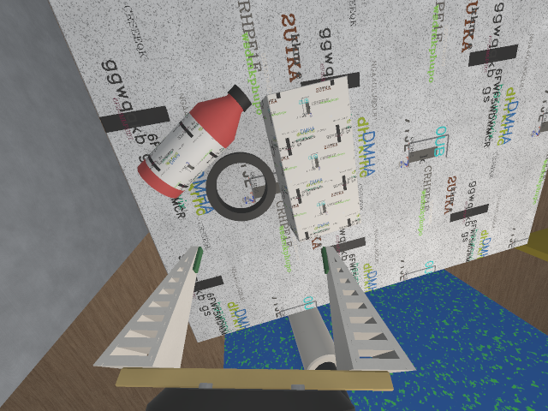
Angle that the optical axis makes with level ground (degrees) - 69 deg
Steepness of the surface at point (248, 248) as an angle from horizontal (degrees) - 0 deg
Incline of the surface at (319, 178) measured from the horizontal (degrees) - 0 deg
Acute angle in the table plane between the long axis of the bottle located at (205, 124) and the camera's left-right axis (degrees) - 43 deg
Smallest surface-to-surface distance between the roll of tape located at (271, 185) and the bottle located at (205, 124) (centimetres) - 0.5 cm
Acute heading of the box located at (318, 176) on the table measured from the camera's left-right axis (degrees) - 76 deg
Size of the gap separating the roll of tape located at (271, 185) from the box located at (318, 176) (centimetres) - 0.7 cm
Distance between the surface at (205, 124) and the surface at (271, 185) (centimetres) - 12.3 cm
